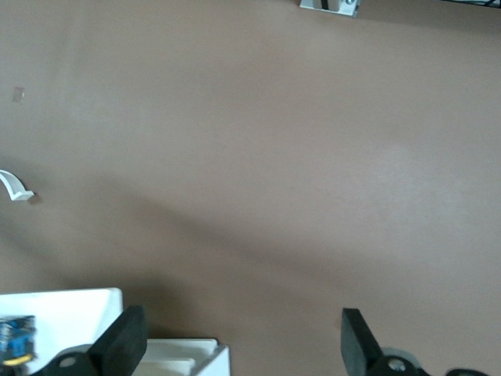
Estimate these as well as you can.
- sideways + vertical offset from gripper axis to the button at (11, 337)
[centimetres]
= left by 21.8, down by 8.4
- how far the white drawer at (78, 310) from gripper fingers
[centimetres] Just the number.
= 22.1
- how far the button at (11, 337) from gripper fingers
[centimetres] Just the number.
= 26.6
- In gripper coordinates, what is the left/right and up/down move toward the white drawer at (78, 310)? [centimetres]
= left by 16.3, down by 6.3
